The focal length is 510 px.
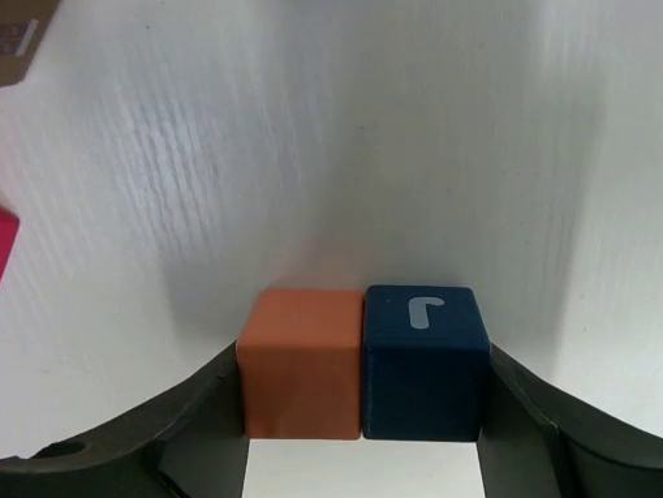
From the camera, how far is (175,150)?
0.13 meters

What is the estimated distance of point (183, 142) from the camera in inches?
5.23

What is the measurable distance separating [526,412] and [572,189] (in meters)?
0.06

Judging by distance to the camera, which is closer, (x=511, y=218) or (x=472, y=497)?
(x=511, y=218)

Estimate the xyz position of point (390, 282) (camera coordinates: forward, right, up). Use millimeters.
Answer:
(142, 16, -9)

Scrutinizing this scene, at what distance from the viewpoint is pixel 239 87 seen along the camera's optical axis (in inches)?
4.95

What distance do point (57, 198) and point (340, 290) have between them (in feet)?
0.26

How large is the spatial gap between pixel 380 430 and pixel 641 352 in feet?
0.27

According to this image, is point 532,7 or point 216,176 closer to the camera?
point 532,7

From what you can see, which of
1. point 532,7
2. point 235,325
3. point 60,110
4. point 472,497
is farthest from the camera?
point 472,497

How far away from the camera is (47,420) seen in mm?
178

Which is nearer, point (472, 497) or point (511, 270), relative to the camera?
point (511, 270)

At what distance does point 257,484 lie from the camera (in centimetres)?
18.1

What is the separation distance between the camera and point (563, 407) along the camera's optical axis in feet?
0.29

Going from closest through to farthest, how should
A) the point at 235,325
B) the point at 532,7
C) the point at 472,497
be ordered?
the point at 532,7 < the point at 235,325 < the point at 472,497

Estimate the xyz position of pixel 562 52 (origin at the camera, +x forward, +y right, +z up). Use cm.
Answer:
(11.4, 5.2, 4.4)

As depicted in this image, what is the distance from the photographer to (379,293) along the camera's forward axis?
13.8 cm

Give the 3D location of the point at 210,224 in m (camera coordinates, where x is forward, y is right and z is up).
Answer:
(0.141, -0.032, 0.006)

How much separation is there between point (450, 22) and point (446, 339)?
0.07 metres

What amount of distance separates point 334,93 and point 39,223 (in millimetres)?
89

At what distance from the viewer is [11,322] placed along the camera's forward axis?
0.532 feet

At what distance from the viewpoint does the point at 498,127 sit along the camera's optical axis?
12.2 cm
